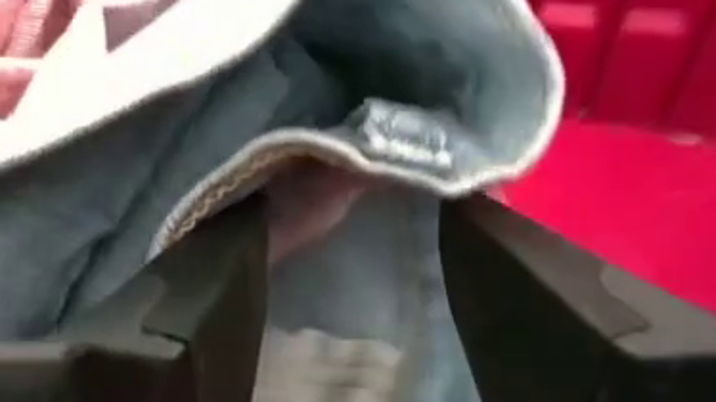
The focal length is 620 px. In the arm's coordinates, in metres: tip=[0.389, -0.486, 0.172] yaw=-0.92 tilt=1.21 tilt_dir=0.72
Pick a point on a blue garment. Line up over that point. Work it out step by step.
Blue garment: pixel (420, 23)
Spot straight below the gripper: (344, 223)
Gap right in the picture: about 0.016 m
Gap up in the picture: about 0.014 m
Picture right, in the arm's axes = (cos(yaw), sin(yaw)) = (cos(-0.92), sin(-0.92)) = (0.606, -0.796)
Picture up, in the arm's axes = (-sin(yaw), cos(yaw)) = (0.796, 0.606)
Move = gap right * picture right + gap up * picture up = 0.016 * (0.606, -0.796) + 0.014 * (0.796, 0.606) = (0.021, -0.004) m
Target = tip + move = (0.389, -0.486) + (0.021, -0.004) = (0.410, -0.490) m
Length of the move = sqrt(0.021^2 + (-0.004)^2) = 0.021 m
Lined up before the move (within 0.02 m)? 0.021 >= 0.02, so no
